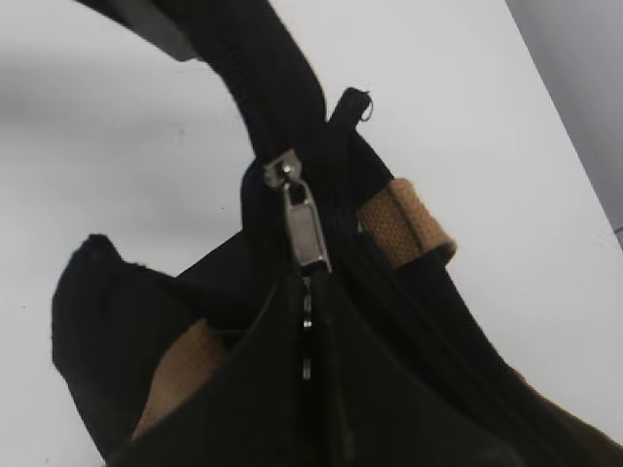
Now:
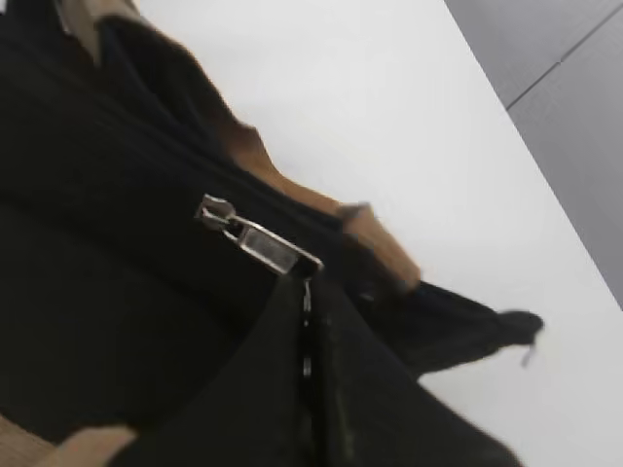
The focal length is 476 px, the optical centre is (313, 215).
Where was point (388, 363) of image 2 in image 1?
on the gripper
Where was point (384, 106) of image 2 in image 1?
[522, 246]
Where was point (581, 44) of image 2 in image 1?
out of view
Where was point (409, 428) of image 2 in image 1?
on the gripper
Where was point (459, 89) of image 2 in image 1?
[594, 240]
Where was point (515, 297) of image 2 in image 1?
out of view
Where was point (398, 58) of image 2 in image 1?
[536, 199]
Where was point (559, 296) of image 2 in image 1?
out of view
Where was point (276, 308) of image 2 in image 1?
on the gripper
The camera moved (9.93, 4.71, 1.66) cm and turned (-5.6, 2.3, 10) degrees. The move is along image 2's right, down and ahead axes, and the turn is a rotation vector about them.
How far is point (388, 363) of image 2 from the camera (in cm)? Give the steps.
Same point in image 1: it moves with the camera, so can't triangulate
Depth ≈ 8.1 cm
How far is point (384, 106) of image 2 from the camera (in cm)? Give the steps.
Same point in image 1: (522, 246)
Lens distortion: small
Corrected for the turn = (522, 246) rotated by (5.6, -2.3, -10) degrees = (498, 165)
Shift in x = 498 − 384 = 114 px
Pixels from centre = 498 − 313 = 185 px
Depth = (focal length × move right − pixels from centre × move ahead) / shift = (476 × 9.93 − 185 × 1.66) / 114 = (4726.68 − 307.1) / 114 = 4419.58 / 114 = 38.8 cm
